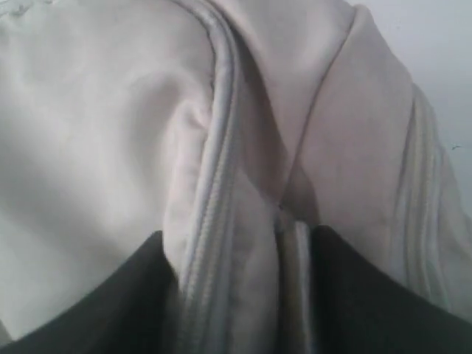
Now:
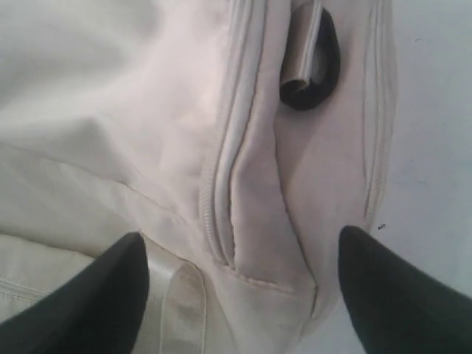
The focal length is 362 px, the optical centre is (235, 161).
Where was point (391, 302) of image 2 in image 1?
on the gripper
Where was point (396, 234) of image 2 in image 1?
out of view
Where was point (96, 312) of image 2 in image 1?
on the gripper
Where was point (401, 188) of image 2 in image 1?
out of view
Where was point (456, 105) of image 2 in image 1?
out of view
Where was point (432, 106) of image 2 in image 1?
out of view
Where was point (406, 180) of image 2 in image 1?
out of view
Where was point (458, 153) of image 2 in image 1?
out of view
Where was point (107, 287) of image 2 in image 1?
on the gripper
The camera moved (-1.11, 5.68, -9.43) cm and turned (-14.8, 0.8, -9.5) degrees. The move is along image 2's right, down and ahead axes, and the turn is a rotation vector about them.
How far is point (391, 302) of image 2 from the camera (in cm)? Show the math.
Same point in image 1: it moves with the camera, so can't triangulate
Depth by eye ~ 8.3 cm
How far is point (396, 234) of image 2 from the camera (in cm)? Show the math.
Same point in image 1: out of view, so can't triangulate
Depth by eye ~ 32.2 cm
